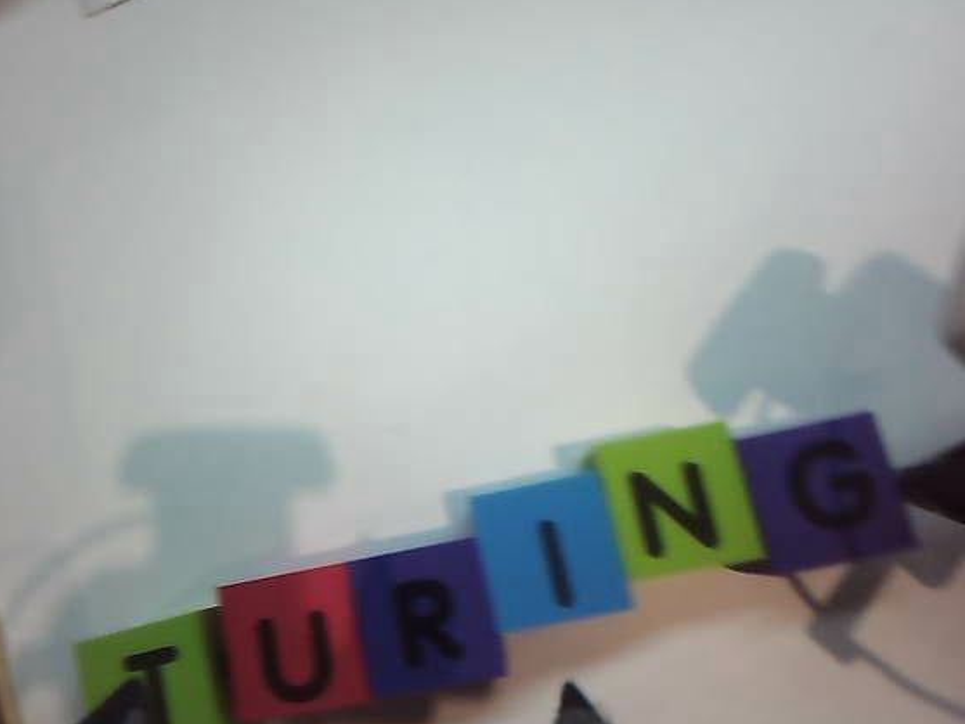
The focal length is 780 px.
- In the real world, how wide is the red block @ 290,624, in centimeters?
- 5.0 centimeters
